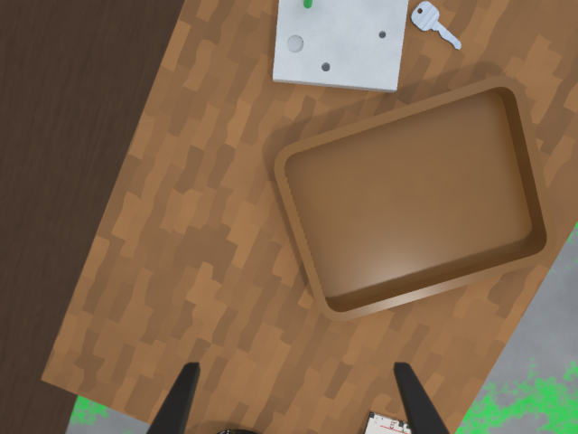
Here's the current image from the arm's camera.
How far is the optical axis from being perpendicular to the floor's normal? Approximately 81 degrees
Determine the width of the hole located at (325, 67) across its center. Approximately 0.7 cm
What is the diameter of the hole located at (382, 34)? Approximately 0.5 cm
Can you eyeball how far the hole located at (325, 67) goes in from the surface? Approximately 0.7 cm
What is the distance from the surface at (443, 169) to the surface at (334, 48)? Approximately 13.1 cm
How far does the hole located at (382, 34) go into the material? Approximately 0.7 cm
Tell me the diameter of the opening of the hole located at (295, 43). Approximately 1.3 cm
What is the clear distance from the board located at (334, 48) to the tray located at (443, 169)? Approximately 1.4 cm
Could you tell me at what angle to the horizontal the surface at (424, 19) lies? Approximately 0 degrees
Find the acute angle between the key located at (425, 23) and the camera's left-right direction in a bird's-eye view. Approximately 39 degrees
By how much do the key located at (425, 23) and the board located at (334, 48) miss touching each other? Approximately 0.6 cm
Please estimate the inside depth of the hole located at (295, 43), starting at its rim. Approximately 0.3 cm
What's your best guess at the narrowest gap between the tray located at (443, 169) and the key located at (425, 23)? Approximately 2.9 cm
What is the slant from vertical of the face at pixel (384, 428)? Approximately 79 degrees
